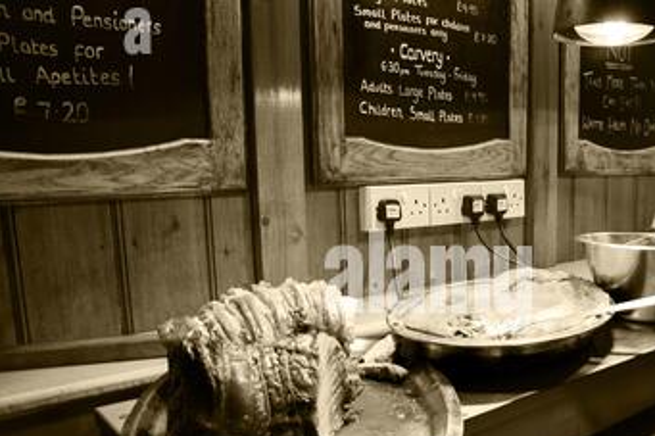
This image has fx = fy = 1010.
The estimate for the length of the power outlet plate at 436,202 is 0.30 m.
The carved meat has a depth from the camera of 1.15 m.
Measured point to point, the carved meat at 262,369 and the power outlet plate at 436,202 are 0.81 m apart.
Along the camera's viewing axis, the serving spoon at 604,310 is 1.47 m out.
